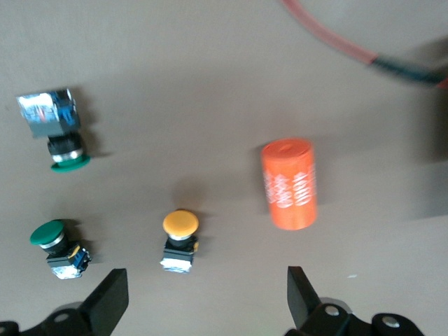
> In a coordinate system for this image where y increases upward, would the orange cylinder located at x=287, y=157 get a higher y value than the green-capped button located at x=47, y=232?
yes
> Suppose a pointer is wrongly resting on the orange cylinder located at x=287, y=157 instead of the yellow-capped button located at x=180, y=223. To fix it, should it slide left or right in the picture?
left
> Imagine a barrier running down the left edge of the frame. Which would be nearer to it sideways, the orange cylinder located at x=287, y=157 or the green-capped button located at x=47, y=232?
the green-capped button
> If the wrist rolled 180 degrees so the camera is upside down, would the yellow-capped button located at x=180, y=223 show up to the left or right of the green-capped button located at x=47, y=232?
left
> If this photo were turned upside down, which would then appear lower in it: the green-capped button located at x=47, y=232 or the orange cylinder located at x=287, y=157?
the orange cylinder
